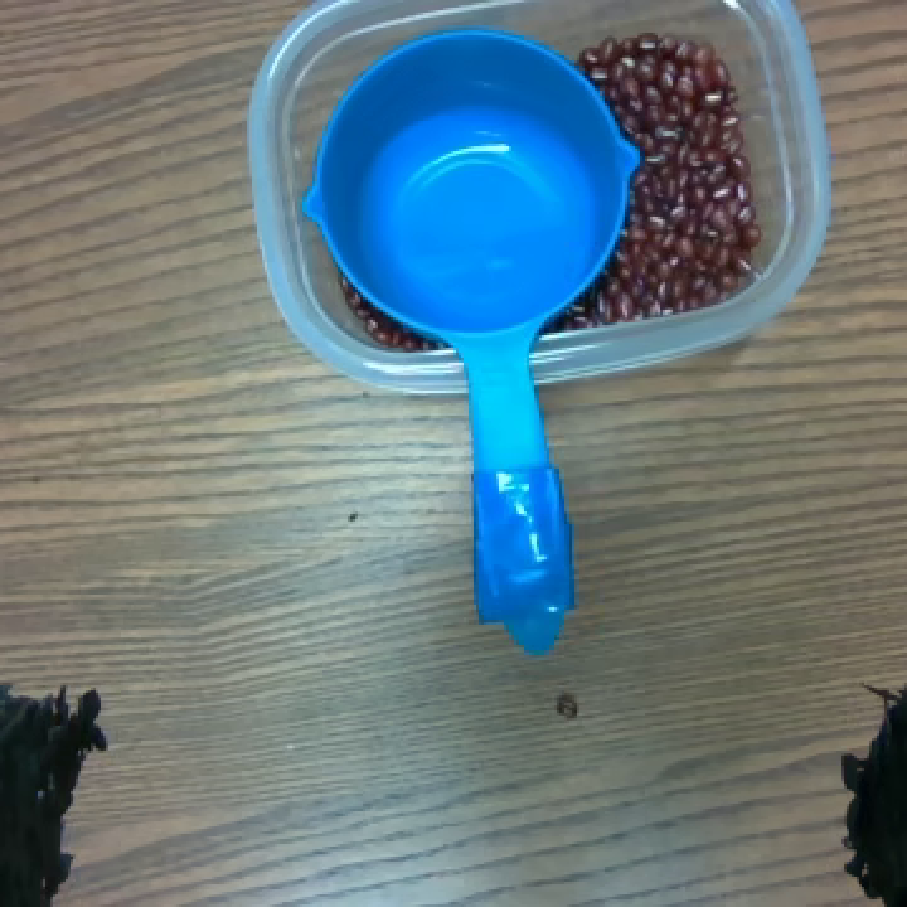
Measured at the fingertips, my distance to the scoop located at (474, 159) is 22 centimeters.
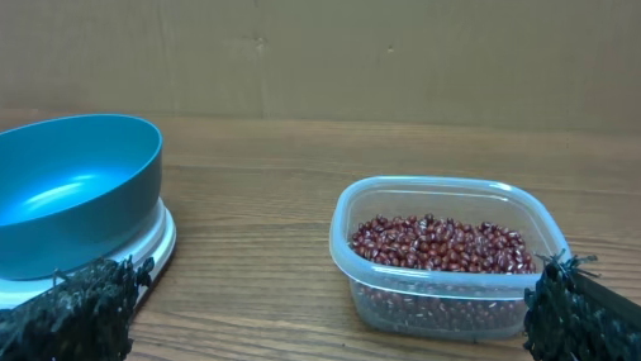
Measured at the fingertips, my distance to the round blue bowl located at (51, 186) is 39 centimeters.
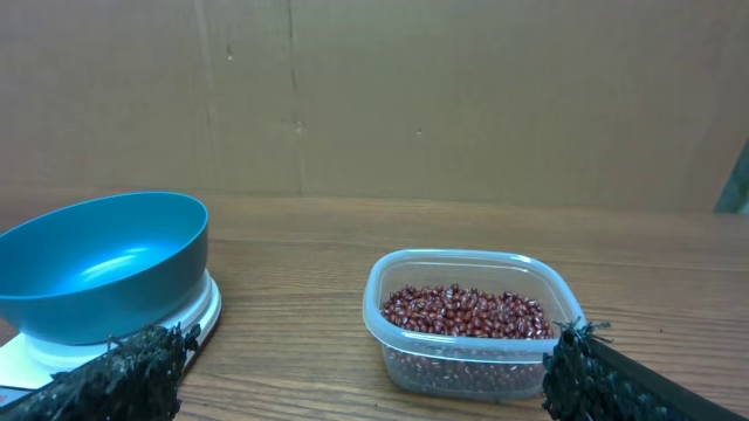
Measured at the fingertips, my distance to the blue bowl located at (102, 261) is 39 centimeters.
